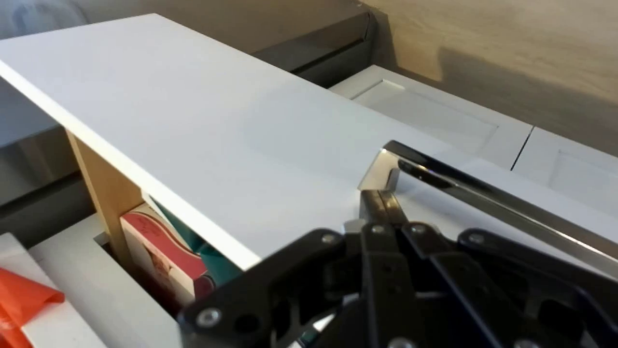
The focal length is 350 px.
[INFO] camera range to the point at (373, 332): 7 cm
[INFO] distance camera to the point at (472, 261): 10 cm
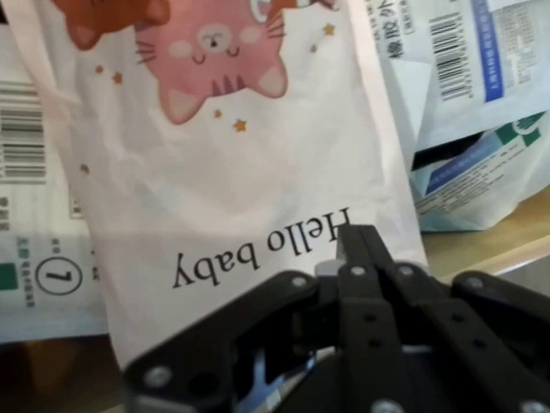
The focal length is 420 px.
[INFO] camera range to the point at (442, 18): 21 cm
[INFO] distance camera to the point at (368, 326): 9 cm
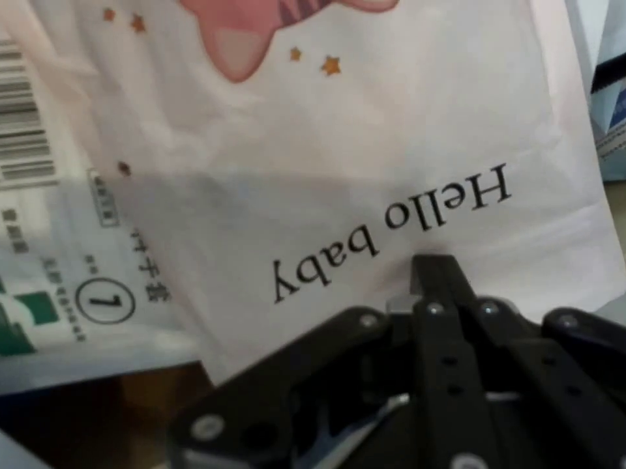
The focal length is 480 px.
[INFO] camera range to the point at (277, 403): 9 cm
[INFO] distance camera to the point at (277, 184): 15 cm
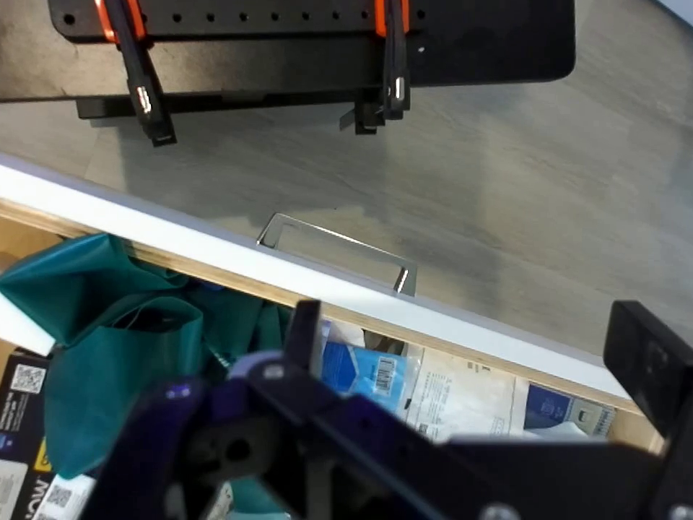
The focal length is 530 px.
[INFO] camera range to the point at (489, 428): 49 cm
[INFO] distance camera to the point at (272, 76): 47 cm
